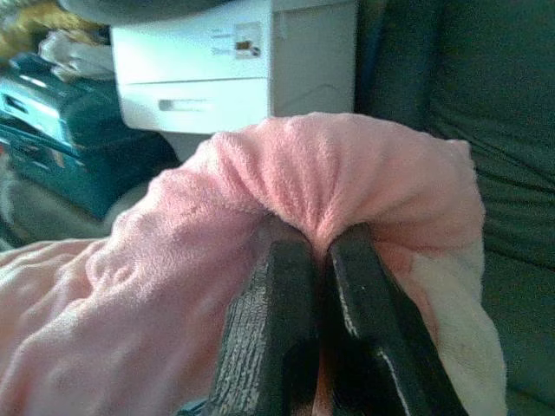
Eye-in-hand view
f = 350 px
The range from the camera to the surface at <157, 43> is 0.600 metres.
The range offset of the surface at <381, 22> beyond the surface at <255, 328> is 0.804 metres.
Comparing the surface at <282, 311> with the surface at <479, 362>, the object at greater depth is the surface at <479, 362>.
